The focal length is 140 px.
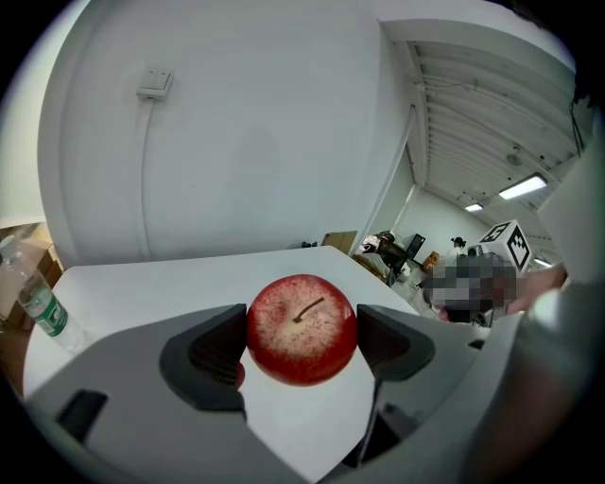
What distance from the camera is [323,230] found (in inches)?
40.50

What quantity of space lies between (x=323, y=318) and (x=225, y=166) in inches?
19.59

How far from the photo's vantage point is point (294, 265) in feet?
1.792

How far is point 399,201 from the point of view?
11.811ft

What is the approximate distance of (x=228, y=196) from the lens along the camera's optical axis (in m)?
0.454

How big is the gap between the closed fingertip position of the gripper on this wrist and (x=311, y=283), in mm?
22

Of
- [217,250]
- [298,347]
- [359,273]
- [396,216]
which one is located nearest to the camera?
[298,347]

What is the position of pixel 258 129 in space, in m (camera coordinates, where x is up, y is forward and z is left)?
(0.371, 0.399, 0.149)

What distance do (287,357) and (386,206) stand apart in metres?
3.355

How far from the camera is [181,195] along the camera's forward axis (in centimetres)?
34.1

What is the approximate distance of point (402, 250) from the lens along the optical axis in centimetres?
181.0

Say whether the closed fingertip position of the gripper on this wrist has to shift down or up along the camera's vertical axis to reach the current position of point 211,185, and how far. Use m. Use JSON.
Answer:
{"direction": "up", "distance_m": 0.228}

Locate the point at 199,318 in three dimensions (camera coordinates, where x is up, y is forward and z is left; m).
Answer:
(-0.047, 0.069, 0.062)

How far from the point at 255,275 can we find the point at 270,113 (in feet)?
1.803

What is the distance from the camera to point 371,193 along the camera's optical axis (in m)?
1.338

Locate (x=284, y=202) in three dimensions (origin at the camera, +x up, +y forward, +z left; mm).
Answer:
(174, 649, 87)

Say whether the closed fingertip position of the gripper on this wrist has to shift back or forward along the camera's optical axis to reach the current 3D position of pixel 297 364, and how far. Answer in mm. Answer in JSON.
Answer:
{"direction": "back", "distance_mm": 35}

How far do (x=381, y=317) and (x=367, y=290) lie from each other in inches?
20.52

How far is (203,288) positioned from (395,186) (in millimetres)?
3489

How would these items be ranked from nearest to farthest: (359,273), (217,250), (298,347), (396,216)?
1. (298,347)
2. (217,250)
3. (359,273)
4. (396,216)

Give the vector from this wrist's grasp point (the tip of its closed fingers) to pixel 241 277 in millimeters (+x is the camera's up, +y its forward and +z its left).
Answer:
(-60, 296, 194)

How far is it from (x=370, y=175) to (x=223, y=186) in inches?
45.98

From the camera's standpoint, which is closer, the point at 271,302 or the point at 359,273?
the point at 271,302

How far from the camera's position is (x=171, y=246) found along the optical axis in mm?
381

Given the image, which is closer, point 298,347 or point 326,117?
point 298,347

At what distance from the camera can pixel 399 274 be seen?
6.360ft
